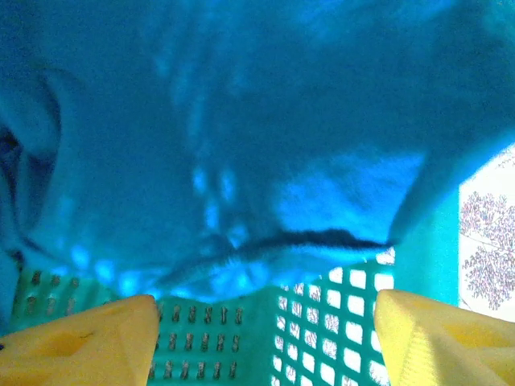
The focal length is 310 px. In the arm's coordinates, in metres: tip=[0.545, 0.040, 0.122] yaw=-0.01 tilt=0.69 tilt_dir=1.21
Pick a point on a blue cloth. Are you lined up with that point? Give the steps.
Blue cloth: pixel (254, 140)
Spot straight below the gripper: (240, 292)
Offset right in the image ≈ 0.004 m
Offset up in the image ≈ 0.063 m
Image right, in the arm's axes = (cos(yaw), sin(yaw)) = (cos(-0.01), sin(-0.01)) = (1.000, -0.010)
Image up, in the arm's axes = (-sin(yaw), cos(yaw)) = (0.010, 1.000)
Move = offset right × image right + offset up × image up = 0.004 × (1.000, -0.010) + 0.063 × (0.010, 1.000) = (0.005, 0.063) m
Goal = tip + move = (0.545, 0.040) + (0.005, 0.063) = (0.550, 0.103) m
Length of the move = √(0.005² + 0.063²) = 0.063 m
Lined up (within 0.02 m)? 0.063 ≥ 0.02, so no
